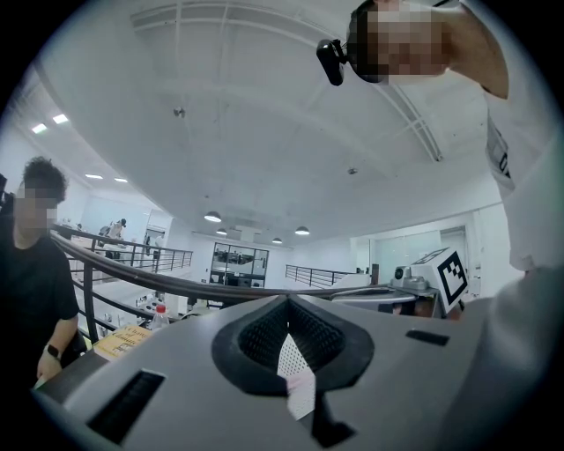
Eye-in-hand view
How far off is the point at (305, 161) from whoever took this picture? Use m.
3.014 meters
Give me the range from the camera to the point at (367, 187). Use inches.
134.6 inches
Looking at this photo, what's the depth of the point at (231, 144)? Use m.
2.652 meters
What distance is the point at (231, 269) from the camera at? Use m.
6.952 meters
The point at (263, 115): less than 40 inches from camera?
no
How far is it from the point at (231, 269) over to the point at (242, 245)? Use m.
1.535 meters
